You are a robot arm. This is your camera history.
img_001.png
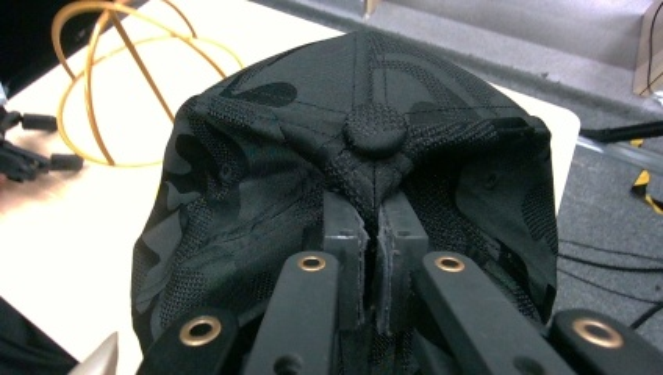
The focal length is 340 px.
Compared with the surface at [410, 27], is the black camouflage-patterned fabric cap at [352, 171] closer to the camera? yes
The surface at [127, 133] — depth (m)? approx. 0.516 m
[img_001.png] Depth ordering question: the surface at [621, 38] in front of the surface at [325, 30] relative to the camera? no
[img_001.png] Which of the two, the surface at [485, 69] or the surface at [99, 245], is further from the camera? the surface at [485, 69]
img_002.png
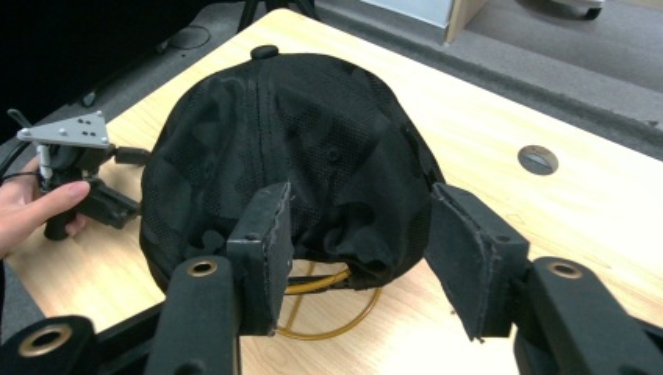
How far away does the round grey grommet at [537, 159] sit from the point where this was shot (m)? approx. 0.445 m
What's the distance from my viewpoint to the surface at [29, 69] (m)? approx. 1.173 m
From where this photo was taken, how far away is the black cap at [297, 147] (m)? approx. 0.164 m
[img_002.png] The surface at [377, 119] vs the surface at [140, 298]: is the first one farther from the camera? no
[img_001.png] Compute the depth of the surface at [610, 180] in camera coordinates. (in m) approx. 1.157 m
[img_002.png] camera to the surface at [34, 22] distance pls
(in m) approx. 1.117 m
